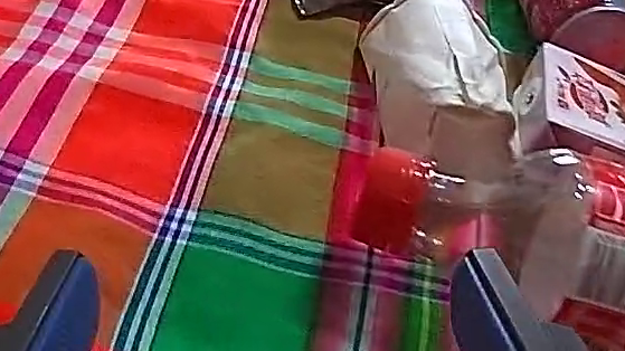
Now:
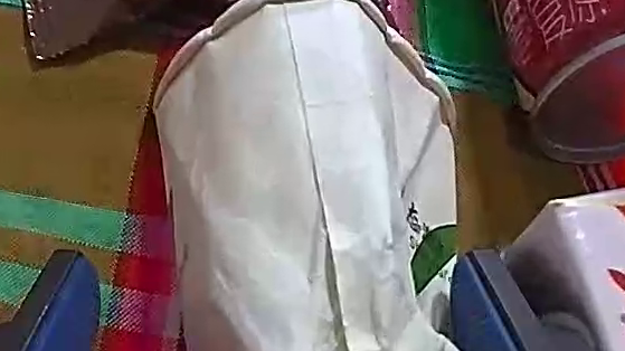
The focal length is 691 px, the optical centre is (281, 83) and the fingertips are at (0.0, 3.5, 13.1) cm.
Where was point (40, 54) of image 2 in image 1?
[303, 12]
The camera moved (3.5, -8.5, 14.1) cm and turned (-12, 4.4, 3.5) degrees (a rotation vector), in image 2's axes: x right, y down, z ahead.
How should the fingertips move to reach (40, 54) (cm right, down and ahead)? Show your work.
Same point in image 1: (303, 12)
Lens distortion: small
With the camera's turn undone = (303, 12) rotated by (12, -4.4, -3.5) degrees = (240, -139)
Disparity in x = 240 - 40 = 200 px
Pixels from centre = 240 - 281 = -41 px
Depth = (focal length * move right - pixels from centre * move ahead) / disparity = (691 * 3.5 - (-41) * 14.1) / 200 = (2418.5 - (-578.1)) / 200 = 2996.6 / 200 = 15.0 cm
Right of the camera ~ -5.4 cm
Down from the camera ~ -0.7 cm
From the fingertips = (right, down, depth) - fingertips = (-5.4, -0.7, 15.0) - (0.0, 3.5, 13.1) = (-5.4, -4.2, 1.9) cm
Between the fingers? no
